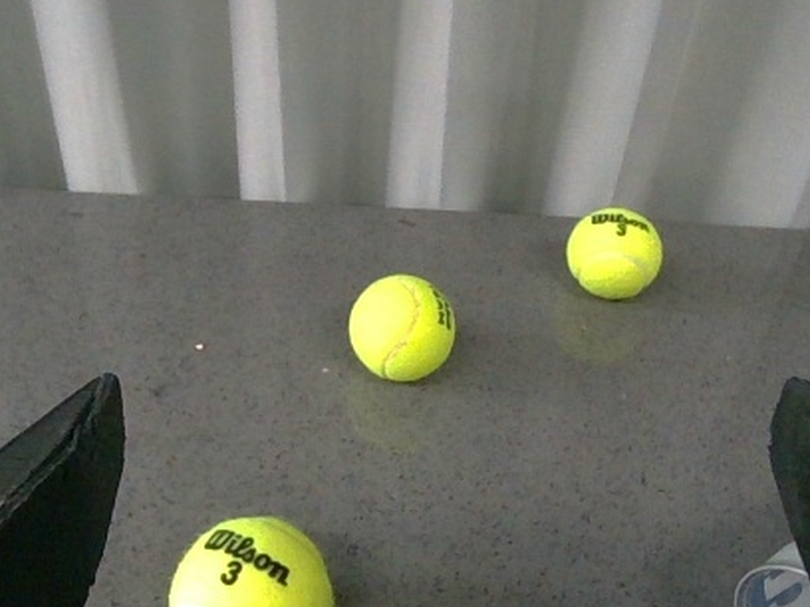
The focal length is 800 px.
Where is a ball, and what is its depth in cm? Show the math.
Location: (253, 594)
Edges: (169, 605), (332, 605)
Apparent size = 332 - 169 = 163 px
Actual size ≈ 6.6 cm
Distance from the camera = focal length · actual size / apparent size = 800 · 6.6 / 163 = 32.4 cm
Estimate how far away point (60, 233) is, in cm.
63.7
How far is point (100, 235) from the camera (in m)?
0.637
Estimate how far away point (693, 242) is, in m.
0.691
